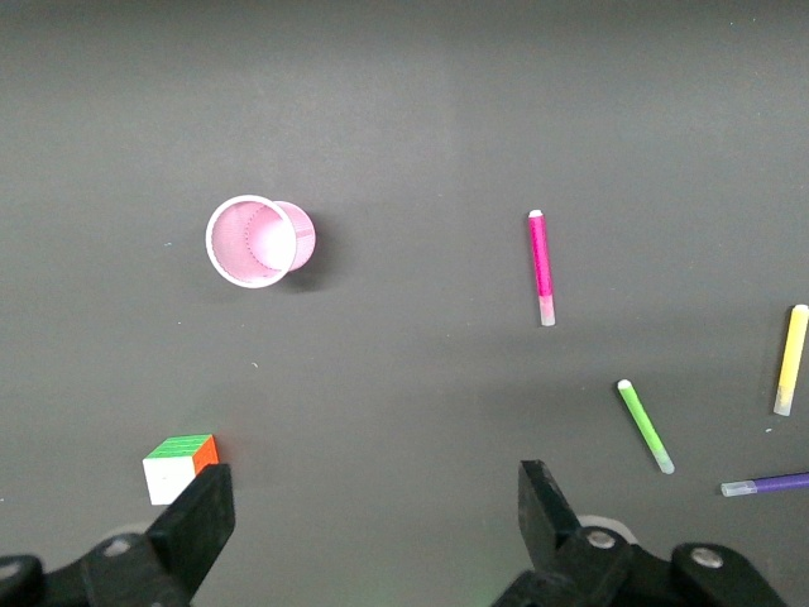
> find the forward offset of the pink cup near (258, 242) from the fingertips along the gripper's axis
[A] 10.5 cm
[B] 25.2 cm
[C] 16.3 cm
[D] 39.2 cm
[D] 39.2 cm
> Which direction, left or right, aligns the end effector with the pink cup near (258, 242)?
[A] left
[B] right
[A] left
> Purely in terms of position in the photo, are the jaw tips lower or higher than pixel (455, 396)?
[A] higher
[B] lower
[B] lower
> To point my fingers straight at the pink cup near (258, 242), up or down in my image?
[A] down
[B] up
[B] up
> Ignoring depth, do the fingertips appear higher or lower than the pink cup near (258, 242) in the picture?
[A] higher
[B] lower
[B] lower
